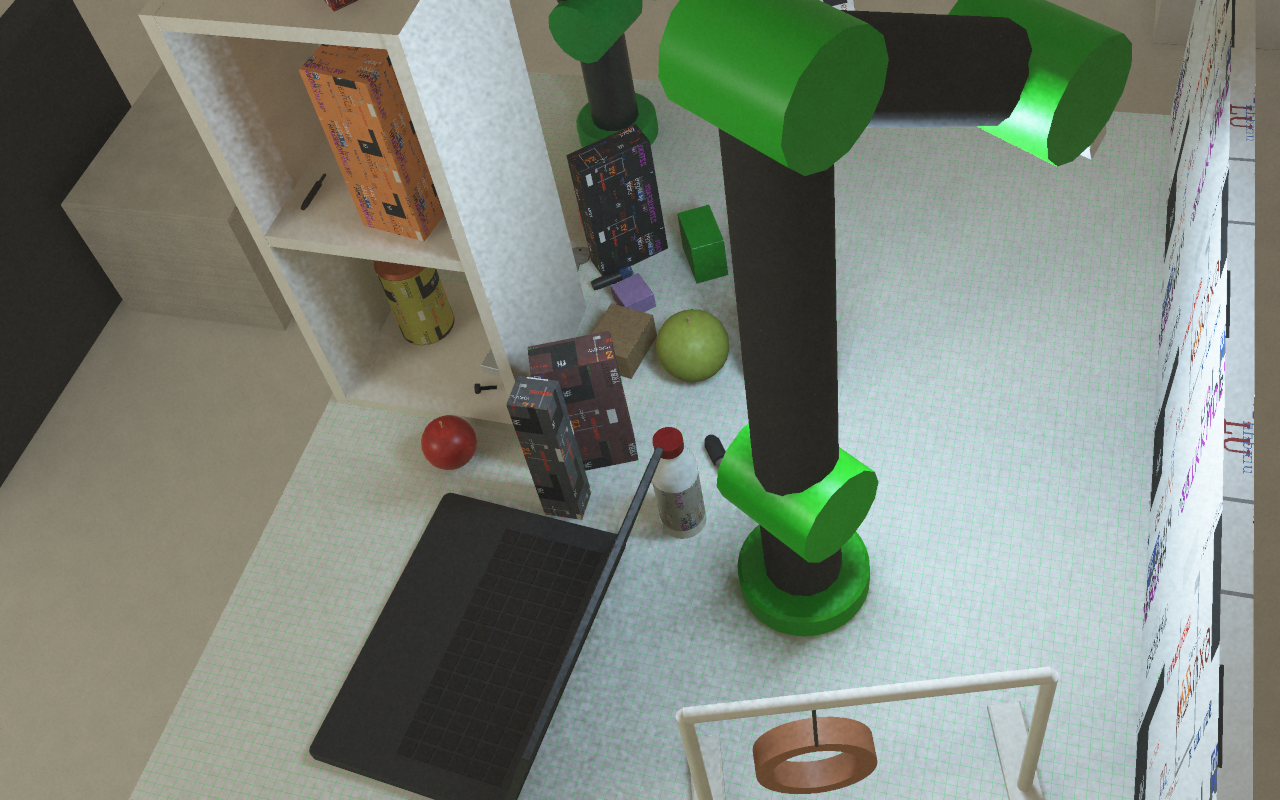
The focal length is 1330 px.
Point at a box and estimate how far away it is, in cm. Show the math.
Location: (628, 336)
Edge pixels: (599, 323), (646, 351)
Size in pixels = sqrt((646 - 599)^2 + (351 - 323)^2) = 55 px
Actual size ≈ 6.4 cm
Distance from the camera = focal length * actual size / size in pixels = 1330 * 6.4 / 55 = 154.8 cm
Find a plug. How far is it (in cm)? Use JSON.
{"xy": [612, 278], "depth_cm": 162.9}
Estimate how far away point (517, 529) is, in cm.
142.2
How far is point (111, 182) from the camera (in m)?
2.79
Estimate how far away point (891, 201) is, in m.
1.66
